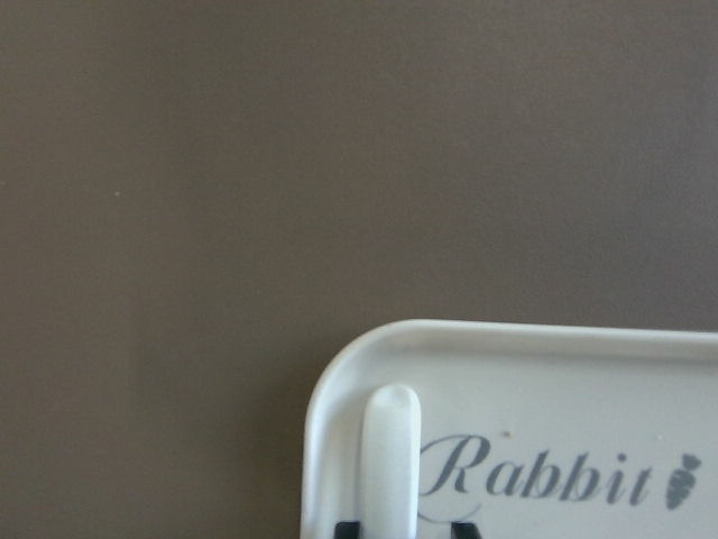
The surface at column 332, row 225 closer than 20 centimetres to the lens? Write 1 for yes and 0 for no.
1
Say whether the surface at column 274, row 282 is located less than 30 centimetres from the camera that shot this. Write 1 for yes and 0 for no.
1
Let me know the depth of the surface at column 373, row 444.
About 15.8 centimetres
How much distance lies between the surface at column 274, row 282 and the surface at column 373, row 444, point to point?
About 6.1 centimetres
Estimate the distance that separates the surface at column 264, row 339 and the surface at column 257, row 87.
About 8.6 centimetres
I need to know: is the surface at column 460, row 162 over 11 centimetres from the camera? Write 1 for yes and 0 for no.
1
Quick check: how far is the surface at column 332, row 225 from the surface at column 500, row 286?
About 5.8 centimetres
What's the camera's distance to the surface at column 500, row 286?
About 16.6 centimetres
